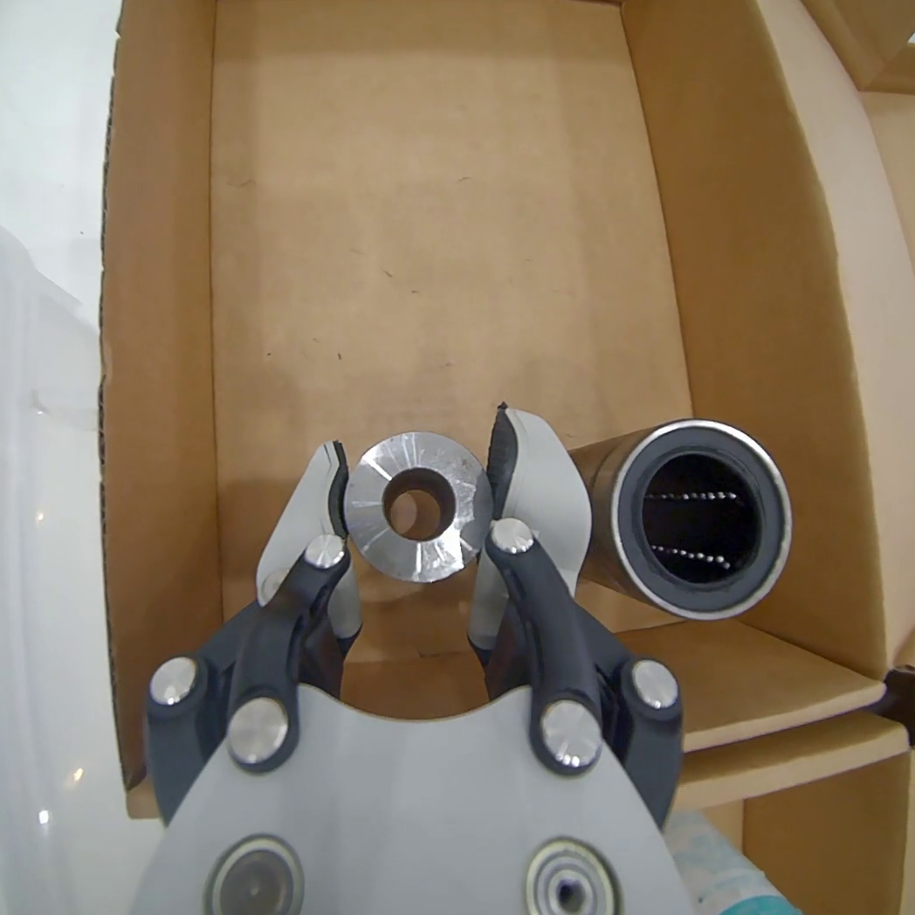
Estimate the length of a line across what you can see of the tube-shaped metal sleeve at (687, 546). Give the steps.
Actual size ≈ 5.0 cm
Opposite edges: (675, 420), (694, 619)
Apparent size = √((694 − 675)² + (619 − 420)²) = 200 px
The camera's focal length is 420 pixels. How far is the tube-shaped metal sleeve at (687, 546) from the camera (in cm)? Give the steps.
Distance = focal length × actual size / apparent size = 420 × 5.0 / 200 = 10.5 cm
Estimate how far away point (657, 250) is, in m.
0.186
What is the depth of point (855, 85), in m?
0.228
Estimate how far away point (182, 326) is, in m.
0.142
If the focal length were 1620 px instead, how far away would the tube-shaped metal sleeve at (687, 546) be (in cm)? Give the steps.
Distance = focal length × actual size / apparent size = 1620 × 5.0 / 200 = 40.5 cm
